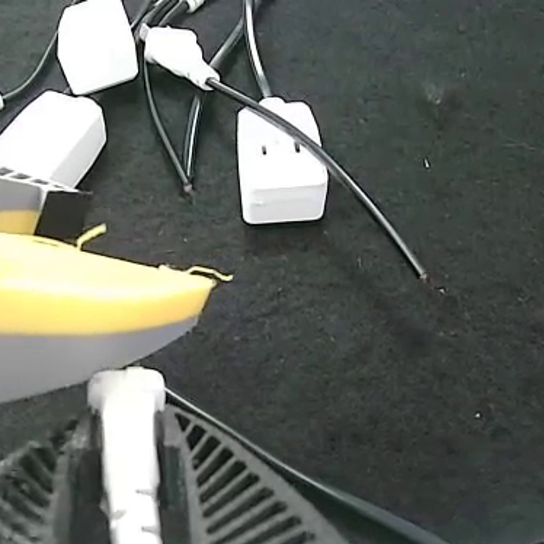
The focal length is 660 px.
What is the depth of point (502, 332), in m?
0.213
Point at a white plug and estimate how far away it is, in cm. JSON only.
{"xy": [96, 54], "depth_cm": 26.2}
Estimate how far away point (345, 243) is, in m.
0.235
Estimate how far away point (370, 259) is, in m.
0.231
